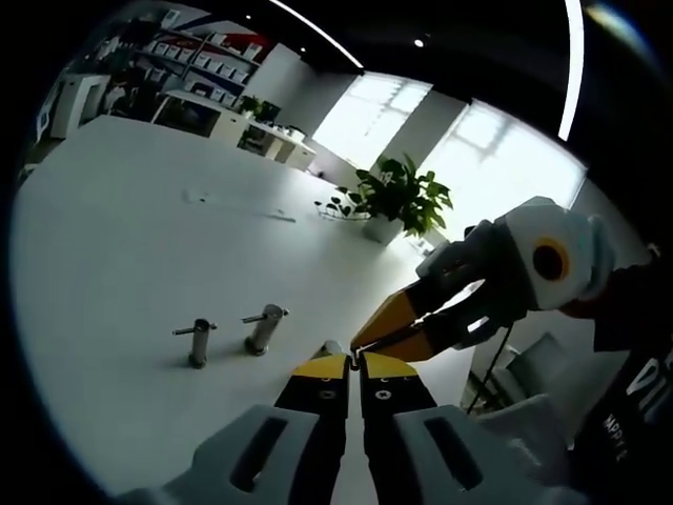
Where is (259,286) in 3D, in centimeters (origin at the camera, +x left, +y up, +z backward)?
(13.2, -4.5, -30.3)

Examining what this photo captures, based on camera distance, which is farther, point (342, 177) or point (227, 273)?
point (342, 177)

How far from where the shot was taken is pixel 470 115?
211.6cm

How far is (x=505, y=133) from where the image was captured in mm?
1847

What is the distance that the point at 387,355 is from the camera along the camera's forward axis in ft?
0.426

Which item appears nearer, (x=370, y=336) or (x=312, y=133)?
(x=370, y=336)

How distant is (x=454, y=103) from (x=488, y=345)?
2.989 metres

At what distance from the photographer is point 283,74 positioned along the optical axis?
380.6cm

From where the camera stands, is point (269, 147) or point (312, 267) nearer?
point (312, 267)

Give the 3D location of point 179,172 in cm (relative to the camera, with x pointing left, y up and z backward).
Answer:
(41.0, 20.2, -38.9)

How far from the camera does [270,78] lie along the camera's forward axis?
146.18 inches

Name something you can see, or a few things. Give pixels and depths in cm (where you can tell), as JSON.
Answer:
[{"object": "table", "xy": [117, 274]}, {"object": "pinned pin", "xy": [264, 329], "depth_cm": 19.8}, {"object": "plant", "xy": [400, 201], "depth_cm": 79.0}, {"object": "tabletop", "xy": [127, 233]}]

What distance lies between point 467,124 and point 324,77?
389.2 centimetres

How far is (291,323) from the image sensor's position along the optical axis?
11.28 inches

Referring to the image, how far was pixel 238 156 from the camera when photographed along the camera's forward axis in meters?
0.748

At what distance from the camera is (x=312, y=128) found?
400.5 cm

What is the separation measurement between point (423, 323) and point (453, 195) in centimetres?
251.0

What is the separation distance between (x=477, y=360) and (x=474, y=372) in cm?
14.8
